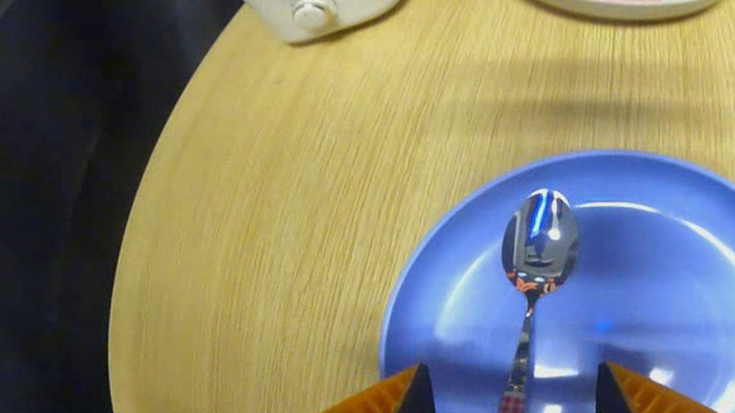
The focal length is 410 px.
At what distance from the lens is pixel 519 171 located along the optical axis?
17.7 centimetres

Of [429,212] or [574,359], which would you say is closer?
[574,359]

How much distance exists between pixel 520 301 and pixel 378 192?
11.8 cm

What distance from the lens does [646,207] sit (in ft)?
0.550

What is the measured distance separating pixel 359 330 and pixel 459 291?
0.234 ft

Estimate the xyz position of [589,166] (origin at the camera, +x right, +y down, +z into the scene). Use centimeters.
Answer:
(10.4, -2.3, 17.3)

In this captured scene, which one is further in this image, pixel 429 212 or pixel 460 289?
pixel 429 212

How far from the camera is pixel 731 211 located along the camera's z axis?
0.136 meters

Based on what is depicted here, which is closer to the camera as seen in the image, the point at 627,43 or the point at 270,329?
the point at 627,43

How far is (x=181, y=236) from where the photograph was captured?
357mm

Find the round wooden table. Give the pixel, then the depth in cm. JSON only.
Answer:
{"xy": [292, 178], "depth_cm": 30.1}

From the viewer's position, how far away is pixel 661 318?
14.9 cm

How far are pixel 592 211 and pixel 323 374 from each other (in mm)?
194

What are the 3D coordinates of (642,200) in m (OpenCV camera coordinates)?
(0.133, -0.004, 0.169)

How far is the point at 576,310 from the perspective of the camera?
6.77 inches

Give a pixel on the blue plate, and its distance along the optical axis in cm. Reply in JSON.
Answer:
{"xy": [691, 303], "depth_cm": 14.3}

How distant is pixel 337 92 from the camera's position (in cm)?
31.2

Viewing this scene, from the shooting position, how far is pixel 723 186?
0.446 ft

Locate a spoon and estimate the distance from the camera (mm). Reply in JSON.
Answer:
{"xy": [525, 329], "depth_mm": 175}

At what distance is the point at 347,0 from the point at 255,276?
0.800 ft
